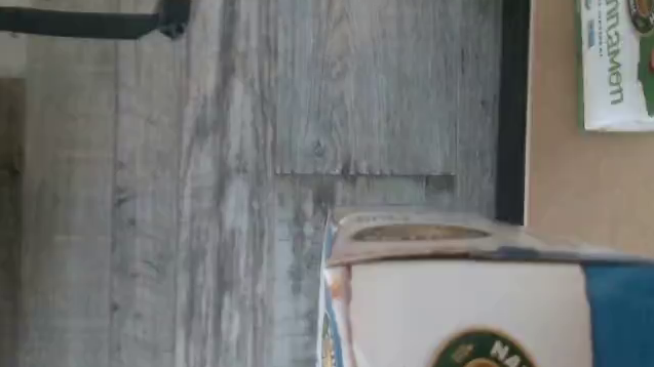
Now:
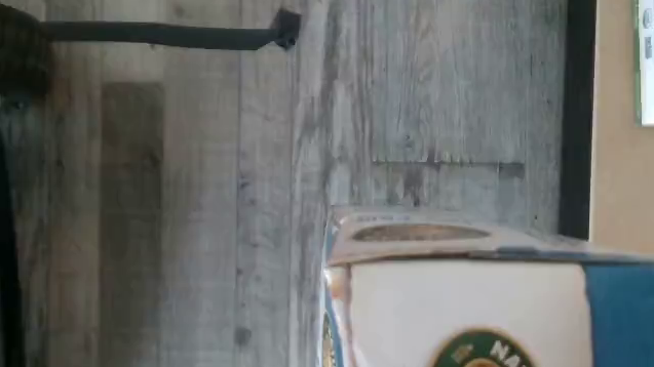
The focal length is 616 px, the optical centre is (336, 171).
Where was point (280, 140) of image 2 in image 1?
[166, 148]
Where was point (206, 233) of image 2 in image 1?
[75, 259]
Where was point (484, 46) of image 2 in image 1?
[408, 37]
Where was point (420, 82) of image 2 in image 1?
[333, 79]
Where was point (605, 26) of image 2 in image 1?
[541, 8]
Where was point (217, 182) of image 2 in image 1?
[88, 199]
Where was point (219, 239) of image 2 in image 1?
[90, 267]
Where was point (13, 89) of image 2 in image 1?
out of view
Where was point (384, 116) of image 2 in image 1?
[290, 119]
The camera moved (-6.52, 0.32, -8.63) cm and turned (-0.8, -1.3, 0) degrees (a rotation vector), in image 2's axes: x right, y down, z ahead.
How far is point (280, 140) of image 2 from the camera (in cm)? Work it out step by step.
In image 1: (166, 148)
Lens distortion: small
Corrected for the turn = (166, 148) rotated by (0.8, 1.3, 0) degrees = (181, 140)
Shift in x = 181 − 280 = -99 px
Pixels from centre = 181 − 336 = -155 px
Depth = (focal length × move right − pixels from centre × move ahead) ÷ shift = (616 × (-6.52) − (-155) × (-8.63)) ÷ (-99) = (-4016.32 − 1337.65) ÷ (-99) = -5353.97 ÷ (-99) = 54.1 cm
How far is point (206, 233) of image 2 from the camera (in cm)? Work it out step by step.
In image 1: (75, 259)
Lens distortion: small
Corrected for the turn = (75, 259) rotated by (0.8, 1.3, 0) degrees = (92, 249)
Shift in x = 92 − 206 = -114 px
Pixels from centre = 92 − 336 = -244 px
Depth = (focal length × move right − pixels from centre × move ahead) ÷ shift = (616 × (-6.52) − (-244) × (-8.63)) ÷ (-114) = (-4016.32 − 2105.72) ÷ (-114) = -6122.04 ÷ (-114) = 53.7 cm
